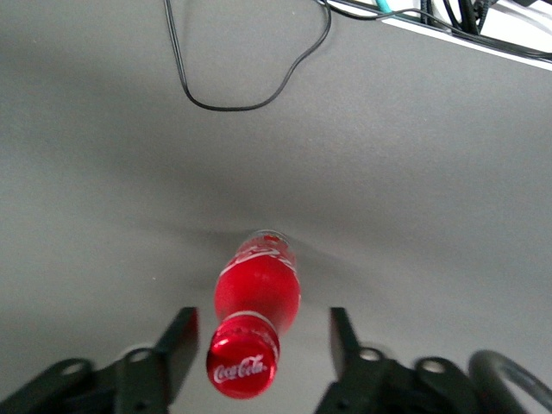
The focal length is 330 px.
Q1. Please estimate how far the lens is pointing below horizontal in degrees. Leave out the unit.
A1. 87

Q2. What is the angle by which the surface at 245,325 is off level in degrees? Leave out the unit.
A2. 79

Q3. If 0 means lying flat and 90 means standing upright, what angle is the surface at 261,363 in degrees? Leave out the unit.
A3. 5

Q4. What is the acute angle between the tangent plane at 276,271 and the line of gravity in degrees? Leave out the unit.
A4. 19

